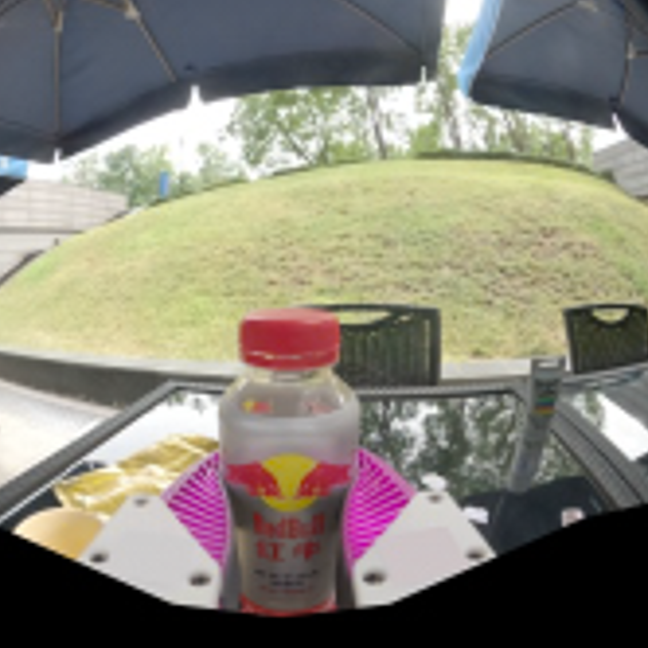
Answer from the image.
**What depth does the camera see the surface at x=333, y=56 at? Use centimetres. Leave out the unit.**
135.8

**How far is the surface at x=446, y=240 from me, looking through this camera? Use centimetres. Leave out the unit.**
354.7

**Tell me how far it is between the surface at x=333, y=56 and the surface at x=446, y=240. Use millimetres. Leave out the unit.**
2580

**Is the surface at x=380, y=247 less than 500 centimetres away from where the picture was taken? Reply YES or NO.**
YES

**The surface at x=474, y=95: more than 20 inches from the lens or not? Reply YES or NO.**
YES

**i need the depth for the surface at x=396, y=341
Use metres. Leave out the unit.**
0.896

